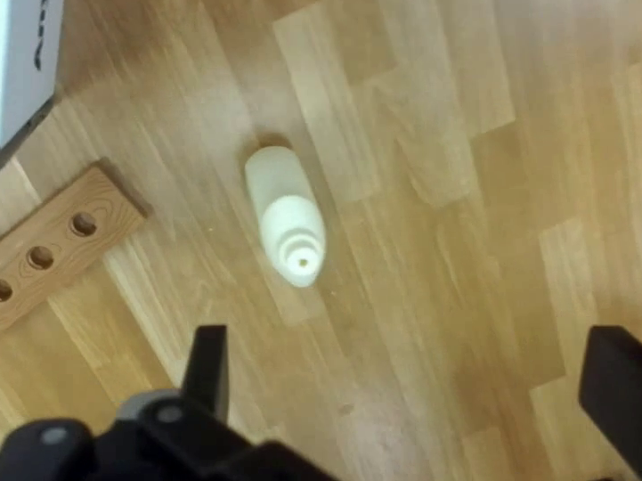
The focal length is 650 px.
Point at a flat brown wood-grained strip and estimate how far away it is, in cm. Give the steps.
Pixel: (63, 240)
Opposite edges: (17, 225), (66, 286)
Size in the image = sqrt((66 - 17)**2 + (286 - 225)**2) = 78 px
Real size ~ 4.1 cm
Depth = focal length * real size / size in the image = 650 * 4.1 / 78 = 34.2 cm
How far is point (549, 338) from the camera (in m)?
0.420
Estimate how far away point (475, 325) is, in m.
0.407
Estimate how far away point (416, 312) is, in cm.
39.7
